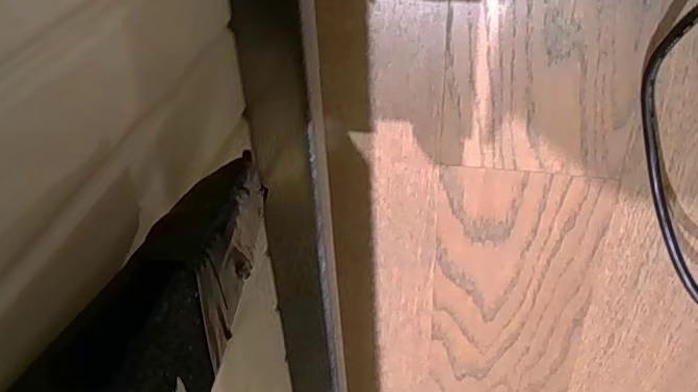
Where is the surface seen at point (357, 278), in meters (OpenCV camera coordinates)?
(0.009, 0.065, 0.549)

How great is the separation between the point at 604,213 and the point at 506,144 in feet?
0.299

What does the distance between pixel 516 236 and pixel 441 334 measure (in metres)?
0.122

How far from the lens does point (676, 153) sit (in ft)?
1.412

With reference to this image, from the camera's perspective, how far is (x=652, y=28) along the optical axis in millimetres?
390

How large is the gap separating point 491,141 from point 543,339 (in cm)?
19.4

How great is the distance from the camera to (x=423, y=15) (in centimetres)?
41.7

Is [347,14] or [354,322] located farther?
[354,322]

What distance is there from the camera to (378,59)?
43.9 centimetres

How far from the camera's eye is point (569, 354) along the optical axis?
55.4 cm

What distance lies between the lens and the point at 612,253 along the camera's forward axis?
0.487 meters

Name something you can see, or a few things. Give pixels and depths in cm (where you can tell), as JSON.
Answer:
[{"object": "dark slot handle", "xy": [284, 178]}, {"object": "black cable", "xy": [657, 179]}, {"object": "wood floor", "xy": [514, 252], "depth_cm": 50.3}]

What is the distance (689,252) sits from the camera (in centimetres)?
47.2

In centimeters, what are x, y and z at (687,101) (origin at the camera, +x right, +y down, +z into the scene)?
(21.5, -6.1, 40.9)

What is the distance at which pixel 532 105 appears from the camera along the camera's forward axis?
17.06 inches

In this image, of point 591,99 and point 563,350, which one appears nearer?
point 591,99

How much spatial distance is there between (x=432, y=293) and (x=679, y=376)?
0.752 feet
